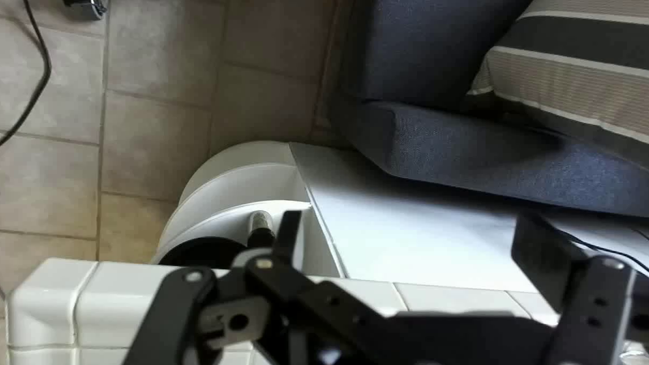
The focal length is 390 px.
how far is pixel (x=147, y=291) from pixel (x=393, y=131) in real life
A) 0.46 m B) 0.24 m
A)
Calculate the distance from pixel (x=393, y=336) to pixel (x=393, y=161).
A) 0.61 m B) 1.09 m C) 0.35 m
A)
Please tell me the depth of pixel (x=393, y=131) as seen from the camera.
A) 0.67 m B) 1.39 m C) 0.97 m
A)
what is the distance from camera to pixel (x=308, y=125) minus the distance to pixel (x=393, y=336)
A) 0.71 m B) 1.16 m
B)
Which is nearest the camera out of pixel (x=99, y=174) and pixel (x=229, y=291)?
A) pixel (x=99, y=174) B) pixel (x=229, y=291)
B)
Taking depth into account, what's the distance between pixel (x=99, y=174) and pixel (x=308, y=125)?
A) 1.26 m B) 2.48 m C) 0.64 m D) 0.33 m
C)
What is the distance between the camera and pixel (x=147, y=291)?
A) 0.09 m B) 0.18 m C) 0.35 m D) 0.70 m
C)
